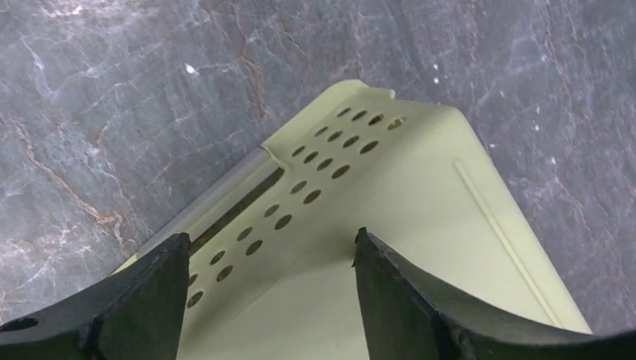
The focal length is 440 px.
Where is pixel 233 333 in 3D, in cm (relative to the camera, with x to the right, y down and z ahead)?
(-2.8, 5.1, 14.2)

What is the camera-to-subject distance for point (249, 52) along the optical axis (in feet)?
0.686

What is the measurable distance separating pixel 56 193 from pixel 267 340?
0.400 ft

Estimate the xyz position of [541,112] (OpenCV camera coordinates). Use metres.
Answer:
(0.133, -0.040, 0.276)

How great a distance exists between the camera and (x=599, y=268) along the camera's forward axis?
320 millimetres

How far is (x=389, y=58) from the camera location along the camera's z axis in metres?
0.235

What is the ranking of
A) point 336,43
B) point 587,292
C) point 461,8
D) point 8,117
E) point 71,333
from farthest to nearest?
1. point 587,292
2. point 461,8
3. point 336,43
4. point 8,117
5. point 71,333

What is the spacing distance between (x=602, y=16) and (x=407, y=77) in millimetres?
132

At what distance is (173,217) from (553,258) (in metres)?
0.248

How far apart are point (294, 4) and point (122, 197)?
124 millimetres

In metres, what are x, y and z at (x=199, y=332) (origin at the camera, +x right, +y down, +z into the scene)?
(-0.039, 0.050, 0.139)

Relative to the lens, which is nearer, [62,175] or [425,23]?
[62,175]

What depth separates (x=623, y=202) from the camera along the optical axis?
0.314 metres

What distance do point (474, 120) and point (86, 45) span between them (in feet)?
0.679

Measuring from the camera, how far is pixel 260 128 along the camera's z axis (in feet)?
0.714

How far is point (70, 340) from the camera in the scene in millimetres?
60

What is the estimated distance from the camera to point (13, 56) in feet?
0.572

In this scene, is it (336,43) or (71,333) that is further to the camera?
(336,43)

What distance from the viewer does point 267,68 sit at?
213mm

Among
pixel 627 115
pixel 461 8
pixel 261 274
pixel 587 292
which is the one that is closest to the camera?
pixel 261 274

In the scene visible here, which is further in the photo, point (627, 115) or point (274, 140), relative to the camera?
point (627, 115)

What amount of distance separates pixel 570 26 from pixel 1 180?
314 mm

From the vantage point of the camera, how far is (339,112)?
219 mm
